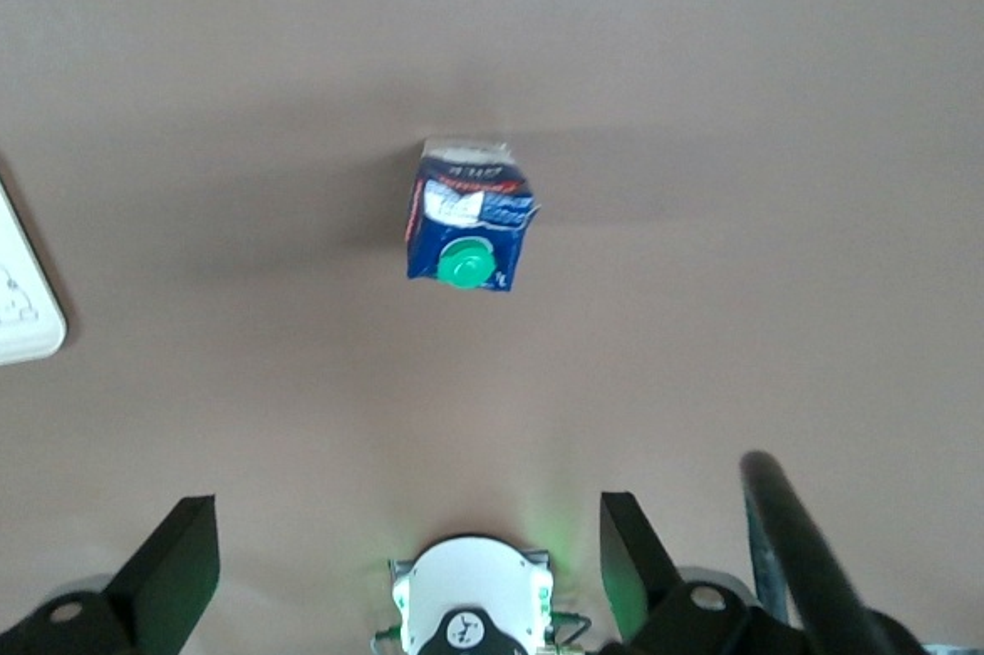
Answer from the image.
Point the gripper at the milk at (x=471, y=223): going by the camera picture, up or down?
=> up
How far must I push the gripper forward so the fingertips line up with the milk at (x=471, y=223) (cm)? Spell it out.
=> twenty-two centimetres
Which side would I find the milk at (x=471, y=223) on relative to my fingers, left or right?
=> right
